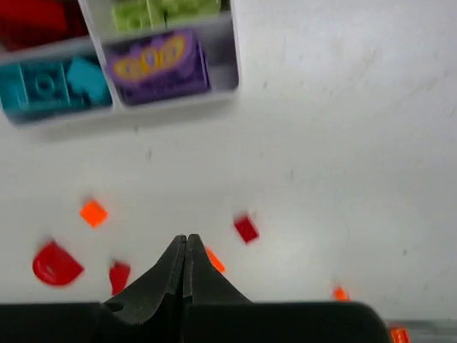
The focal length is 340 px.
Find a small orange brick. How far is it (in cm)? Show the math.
Position in the image: (92, 212)
Opposite edges: (84, 204), (102, 222)
Size in pixels = √((102 - 84)² + (222 - 204)²) = 25 px
Physical size ≈ 2.5 cm
Depth = focal length · physical size / size in pixels = 340 · 2.5 / 25 = 34.0 cm
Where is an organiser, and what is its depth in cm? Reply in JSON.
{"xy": [65, 56], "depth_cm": 25.3}
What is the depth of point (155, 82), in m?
0.238
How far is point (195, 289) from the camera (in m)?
0.087
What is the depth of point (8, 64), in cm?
24.6
